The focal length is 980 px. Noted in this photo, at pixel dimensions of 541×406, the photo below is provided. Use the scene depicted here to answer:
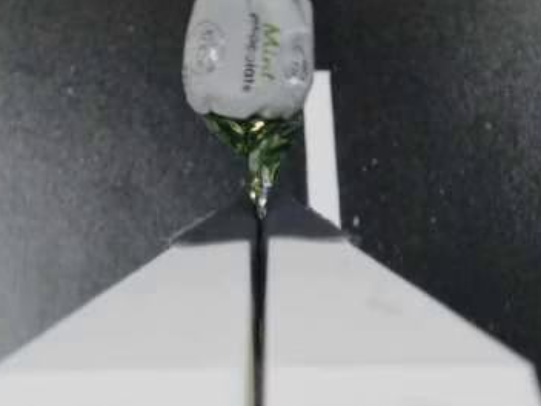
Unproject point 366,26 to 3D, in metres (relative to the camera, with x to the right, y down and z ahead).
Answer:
(0.032, -0.059, 0.329)

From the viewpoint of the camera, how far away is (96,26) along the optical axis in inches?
13.27

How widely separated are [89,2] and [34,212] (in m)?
0.077

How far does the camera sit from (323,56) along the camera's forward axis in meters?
0.327

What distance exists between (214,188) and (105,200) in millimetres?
36

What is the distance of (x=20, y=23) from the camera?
0.340 m

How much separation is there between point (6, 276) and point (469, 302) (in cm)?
14.6

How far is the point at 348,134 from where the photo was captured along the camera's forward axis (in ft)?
1.043

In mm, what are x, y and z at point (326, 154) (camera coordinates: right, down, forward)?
(18, -15, 315)

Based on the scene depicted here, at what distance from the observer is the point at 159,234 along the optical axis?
0.312 m

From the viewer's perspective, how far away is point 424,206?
0.309 metres

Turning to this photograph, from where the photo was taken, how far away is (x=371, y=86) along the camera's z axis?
1.058 feet

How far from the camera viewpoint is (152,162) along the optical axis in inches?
12.61

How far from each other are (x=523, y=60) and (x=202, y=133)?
0.351ft

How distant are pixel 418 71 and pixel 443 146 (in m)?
0.027

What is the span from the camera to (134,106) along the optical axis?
32.7cm

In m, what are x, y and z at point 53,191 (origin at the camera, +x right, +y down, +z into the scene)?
(-0.071, -0.004, 0.320)
